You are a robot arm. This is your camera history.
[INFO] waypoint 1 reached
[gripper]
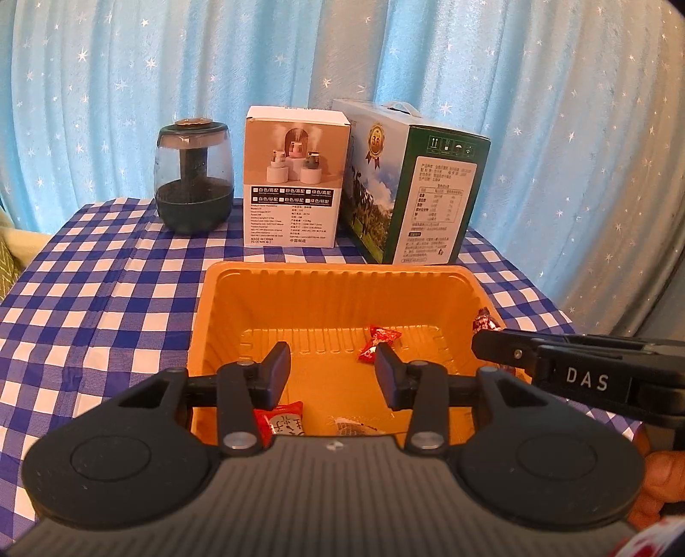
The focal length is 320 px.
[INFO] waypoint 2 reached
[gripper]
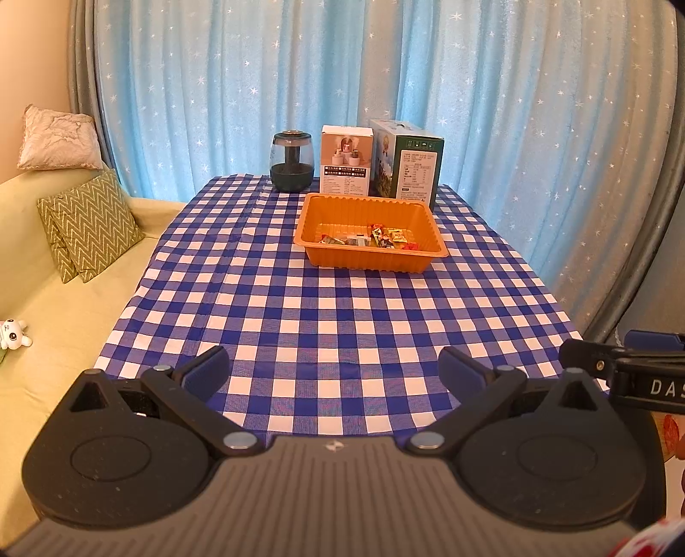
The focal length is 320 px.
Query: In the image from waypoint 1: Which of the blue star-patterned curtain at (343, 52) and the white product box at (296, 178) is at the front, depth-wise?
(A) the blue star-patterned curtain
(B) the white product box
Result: B
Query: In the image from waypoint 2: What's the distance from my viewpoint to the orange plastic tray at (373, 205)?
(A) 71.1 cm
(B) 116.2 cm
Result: A
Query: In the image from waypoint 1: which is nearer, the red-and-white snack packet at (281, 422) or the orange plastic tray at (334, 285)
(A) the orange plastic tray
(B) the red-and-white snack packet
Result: B
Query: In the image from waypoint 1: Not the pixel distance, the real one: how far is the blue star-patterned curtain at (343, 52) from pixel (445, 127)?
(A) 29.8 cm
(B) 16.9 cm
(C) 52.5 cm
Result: A
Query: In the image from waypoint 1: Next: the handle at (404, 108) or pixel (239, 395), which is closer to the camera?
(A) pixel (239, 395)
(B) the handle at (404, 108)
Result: A
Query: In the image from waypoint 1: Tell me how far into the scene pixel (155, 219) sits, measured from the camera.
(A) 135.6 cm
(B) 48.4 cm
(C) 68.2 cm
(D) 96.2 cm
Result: B
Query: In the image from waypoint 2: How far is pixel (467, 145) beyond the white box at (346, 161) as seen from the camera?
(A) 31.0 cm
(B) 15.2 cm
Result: B
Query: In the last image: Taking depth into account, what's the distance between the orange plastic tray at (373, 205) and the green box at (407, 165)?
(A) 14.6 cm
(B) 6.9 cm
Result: A
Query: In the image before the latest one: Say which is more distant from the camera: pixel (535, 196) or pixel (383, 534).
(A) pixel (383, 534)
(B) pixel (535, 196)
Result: B
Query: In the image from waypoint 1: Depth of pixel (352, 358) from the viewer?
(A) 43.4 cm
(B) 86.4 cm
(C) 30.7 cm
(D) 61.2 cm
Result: C
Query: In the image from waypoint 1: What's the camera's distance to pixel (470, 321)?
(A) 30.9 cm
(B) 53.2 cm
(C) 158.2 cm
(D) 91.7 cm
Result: A
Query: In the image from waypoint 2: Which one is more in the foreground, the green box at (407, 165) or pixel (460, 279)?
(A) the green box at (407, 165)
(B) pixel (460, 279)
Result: B
